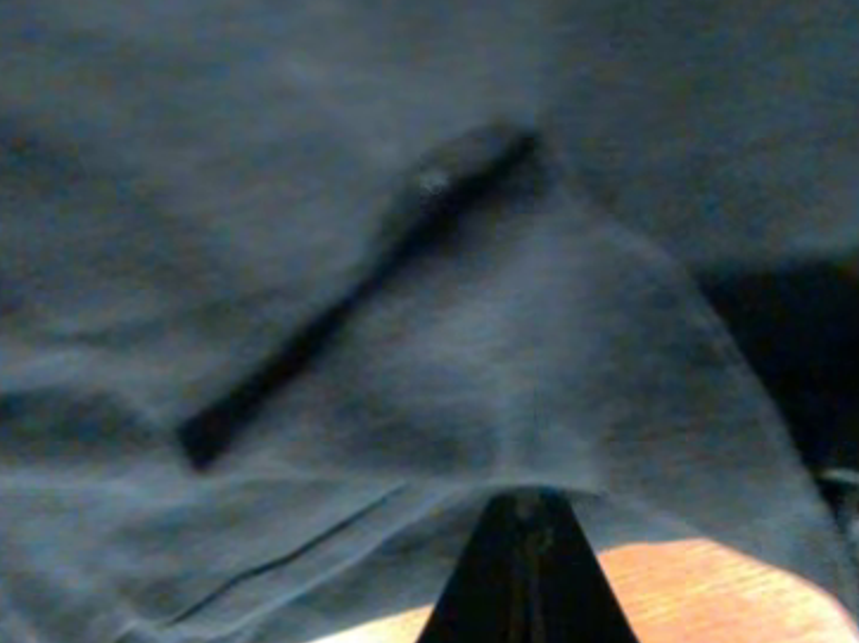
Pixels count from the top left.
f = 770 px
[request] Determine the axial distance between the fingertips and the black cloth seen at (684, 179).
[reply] The forward distance from the fingertips along the gripper's pointing direction to the black cloth seen at (684, 179) is 1.1 centimeters.
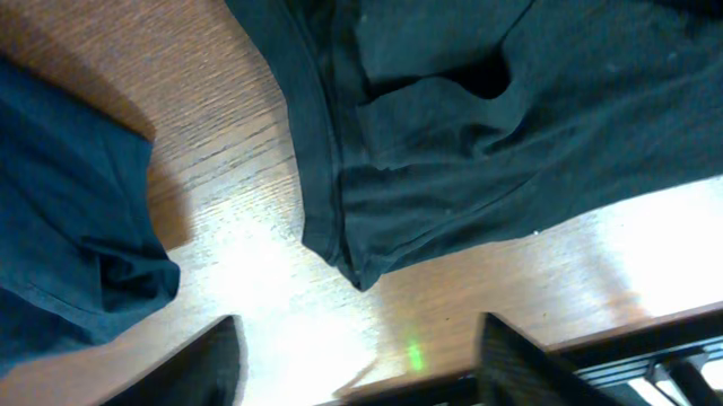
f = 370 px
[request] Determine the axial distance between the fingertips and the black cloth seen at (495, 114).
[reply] The forward distance from the fingertips along the gripper's pointing direction to the black cloth seen at (495, 114) is 9.7 centimeters.
